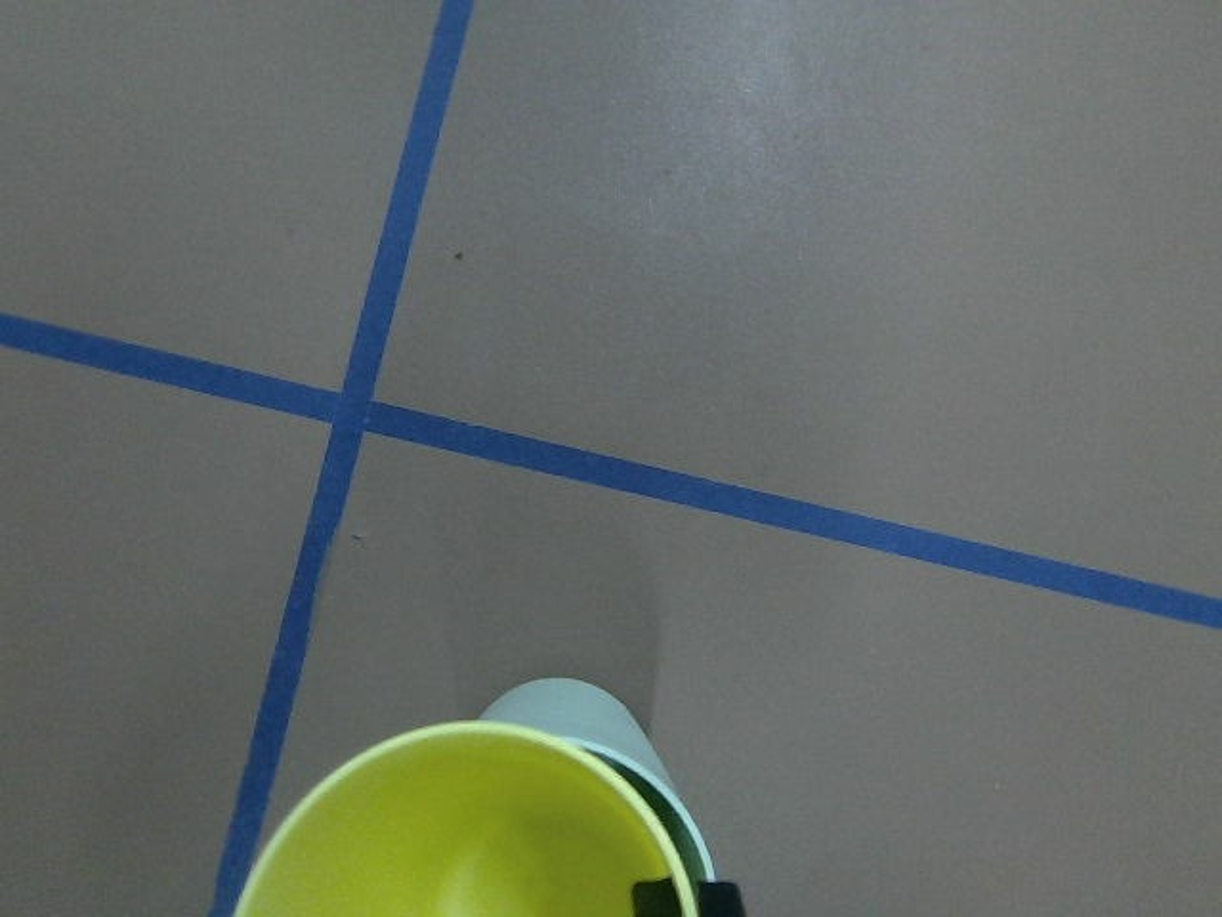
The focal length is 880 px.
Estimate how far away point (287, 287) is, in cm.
28.2
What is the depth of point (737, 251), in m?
0.29
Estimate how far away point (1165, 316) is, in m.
0.30
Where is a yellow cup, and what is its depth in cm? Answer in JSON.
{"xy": [455, 820], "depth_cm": 18.3}
